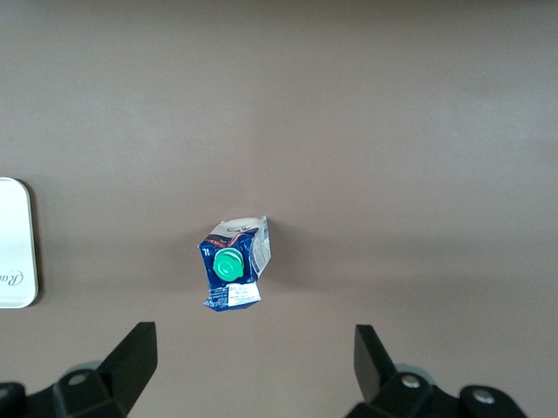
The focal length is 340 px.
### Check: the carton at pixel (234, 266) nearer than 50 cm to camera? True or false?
true

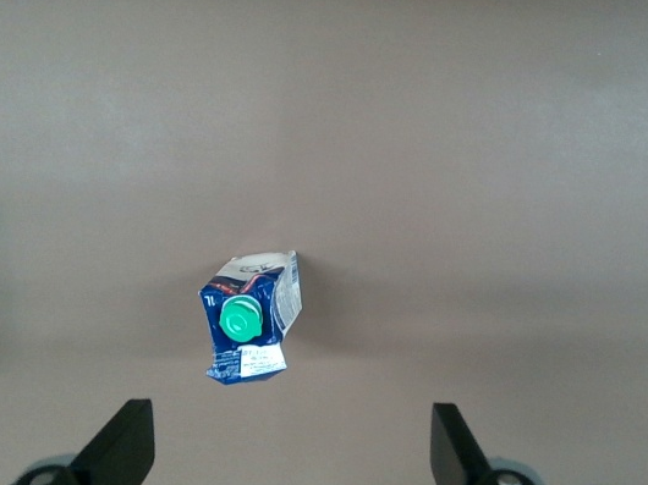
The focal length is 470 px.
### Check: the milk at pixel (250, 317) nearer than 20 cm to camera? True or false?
false

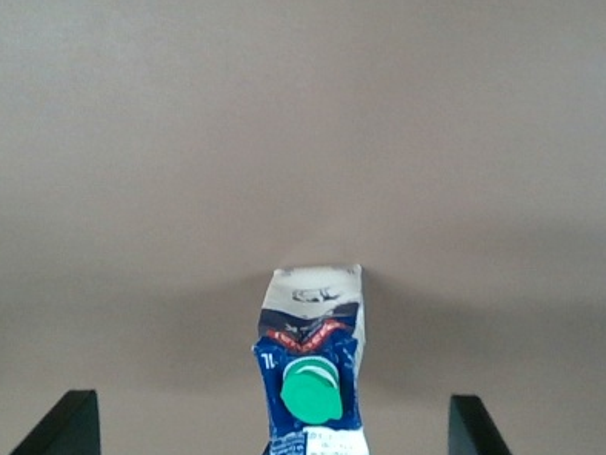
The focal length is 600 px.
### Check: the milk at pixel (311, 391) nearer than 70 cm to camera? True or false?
true

